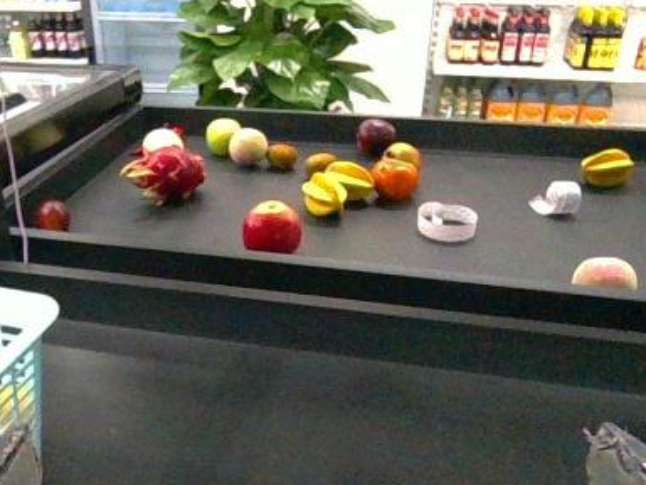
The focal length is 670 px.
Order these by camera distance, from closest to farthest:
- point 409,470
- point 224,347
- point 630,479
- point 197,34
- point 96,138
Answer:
1. point 630,479
2. point 409,470
3. point 224,347
4. point 96,138
5. point 197,34

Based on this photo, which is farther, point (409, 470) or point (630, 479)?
point (409, 470)

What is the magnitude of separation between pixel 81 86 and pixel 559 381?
1097 mm

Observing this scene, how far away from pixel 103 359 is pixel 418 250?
0.519 m

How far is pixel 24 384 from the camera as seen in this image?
53.1 cm

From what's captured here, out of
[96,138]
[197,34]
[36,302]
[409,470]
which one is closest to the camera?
[36,302]

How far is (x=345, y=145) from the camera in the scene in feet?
5.061

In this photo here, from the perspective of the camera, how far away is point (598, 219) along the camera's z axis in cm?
117.2

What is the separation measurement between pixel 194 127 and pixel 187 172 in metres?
0.384

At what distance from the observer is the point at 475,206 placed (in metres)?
1.208

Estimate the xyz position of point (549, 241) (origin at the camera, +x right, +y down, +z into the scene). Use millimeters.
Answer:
(351, 1, 1100)

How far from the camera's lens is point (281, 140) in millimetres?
1574

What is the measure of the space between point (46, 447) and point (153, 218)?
21.82 inches

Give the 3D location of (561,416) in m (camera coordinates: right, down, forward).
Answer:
(0.250, 0.185, 0.729)

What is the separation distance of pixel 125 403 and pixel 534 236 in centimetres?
70.8

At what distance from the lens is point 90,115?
136.9 centimetres

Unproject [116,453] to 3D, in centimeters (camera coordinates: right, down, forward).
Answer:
(-20.7, 21.2, 64.3)

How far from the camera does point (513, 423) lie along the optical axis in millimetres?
713

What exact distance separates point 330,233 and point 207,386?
16.90 inches

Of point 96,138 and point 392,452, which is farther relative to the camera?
point 96,138

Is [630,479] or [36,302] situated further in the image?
[36,302]

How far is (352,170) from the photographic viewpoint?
4.100ft

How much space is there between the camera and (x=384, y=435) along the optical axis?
687mm
